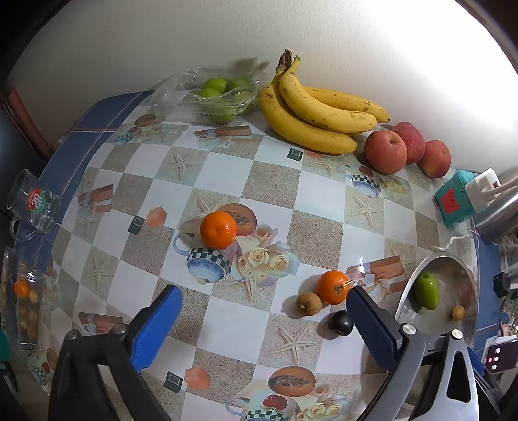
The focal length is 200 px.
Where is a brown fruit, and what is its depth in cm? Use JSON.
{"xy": [308, 303], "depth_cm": 18.4}
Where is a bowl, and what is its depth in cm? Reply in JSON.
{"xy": [417, 278], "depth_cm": 19.8}
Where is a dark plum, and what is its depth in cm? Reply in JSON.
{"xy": [340, 322], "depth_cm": 17.9}
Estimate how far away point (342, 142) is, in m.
0.259
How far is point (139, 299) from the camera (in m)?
0.194
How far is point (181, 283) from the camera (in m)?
0.206
